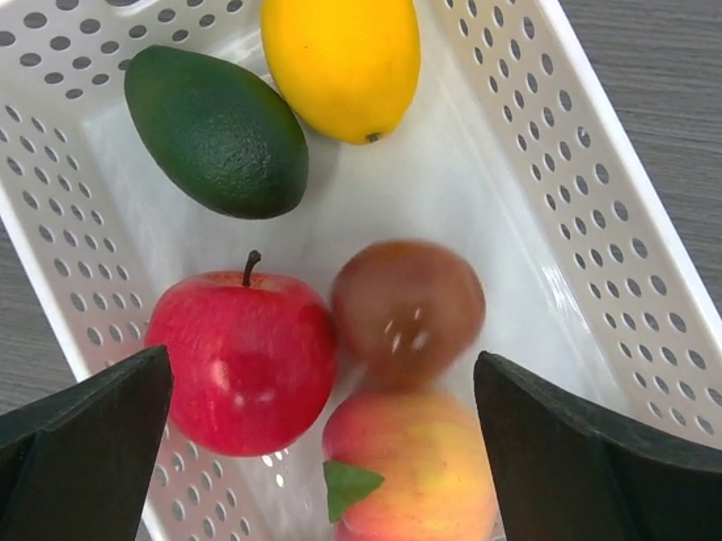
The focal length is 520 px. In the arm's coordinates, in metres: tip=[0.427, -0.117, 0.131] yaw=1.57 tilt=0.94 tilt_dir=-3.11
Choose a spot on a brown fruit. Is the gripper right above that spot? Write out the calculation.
Brown fruit: at (409, 303)
Where the gripper would land: (329, 352)
Error right in the picture ~ 0.029 m
Error up in the picture ~ 0.019 m
Picture right, in the arm's axes = (cos(yaw), sin(yaw)) = (cos(1.57), sin(1.57)) = (0.001, 1.000)
Picture up, in the arm's axes = (-sin(yaw), cos(yaw)) = (-1.000, 0.001)
Move = error right * picture right + error up * picture up = 0.029 * (0.001, 1.000) + 0.019 * (-1.000, 0.001) = (-0.019, 0.029) m
Goal = tip + move = (0.427, -0.117) + (-0.019, 0.029) = (0.408, -0.088) m
Length of the move = sqrt((-0.019)**2 + 0.029**2) = 0.035 m
Lined up (within 0.02 m)? 0.035 >= 0.02, so no
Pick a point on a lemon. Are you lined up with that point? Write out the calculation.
Lemon: at (342, 43)
Where the gripper would land: (329, 352)
Error right in the picture ~ 0.004 m
Error up in the picture ~ 0.119 m
Picture right, in the arm's axes = (cos(yaw), sin(yaw)) = (cos(1.57), sin(1.57)) = (0.001, 1.000)
Picture up, in the arm's axes = (-sin(yaw), cos(yaw)) = (-1.000, 0.001)
Move = error right * picture right + error up * picture up = 0.004 * (0.001, 1.000) + 0.119 * (-1.000, 0.001) = (-0.119, 0.004) m
Goal = tip + move = (0.427, -0.117) + (-0.119, 0.004) = (0.308, -0.113) m
Length of the move = sqrt((-0.119)**2 + 0.004**2) = 0.119 m
Lined up (within 0.02 m)? 0.119 >= 0.02, so no
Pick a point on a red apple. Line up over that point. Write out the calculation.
Red apple: at (248, 338)
Where the gripper would land: (329, 352)
Error right in the picture ~ -0.029 m
Error up in the picture ~ 0.005 m
Picture right, in the arm's axes = (cos(yaw), sin(yaw)) = (cos(1.57), sin(1.57)) = (0.001, 1.000)
Picture up, in the arm's axes = (-sin(yaw), cos(yaw)) = (-1.000, 0.001)
Move = error right * picture right + error up * picture up = -0.029 * (0.001, 1.000) + 0.005 * (-1.000, 0.001) = (-0.005, -0.029) m
Goal = tip + move = (0.427, -0.117) + (-0.005, -0.029) = (0.422, -0.146) m
Length of the move = sqrt((-0.005)**2 + (-0.029)**2) = 0.029 m
Lined up already (within 0.02 m)? 0.029 >= 0.02, so no
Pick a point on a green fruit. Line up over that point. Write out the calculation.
Green fruit: at (214, 126)
Where the gripper would land: (329, 352)
Error right in the picture ~ -0.048 m
Error up in the picture ~ 0.090 m
Picture right, in the arm's axes = (cos(yaw), sin(yaw)) = (cos(1.57), sin(1.57)) = (0.001, 1.000)
Picture up, in the arm's axes = (-sin(yaw), cos(yaw)) = (-1.000, 0.001)
Move = error right * picture right + error up * picture up = -0.048 * (0.001, 1.000) + 0.090 * (-1.000, 0.001) = (-0.090, -0.048) m
Goal = tip + move = (0.427, -0.117) + (-0.090, -0.048) = (0.337, -0.165) m
Length of the move = sqrt((-0.090)**2 + (-0.048)**2) = 0.102 m
Lined up already (within 0.02 m)? 0.102 >= 0.02, so no
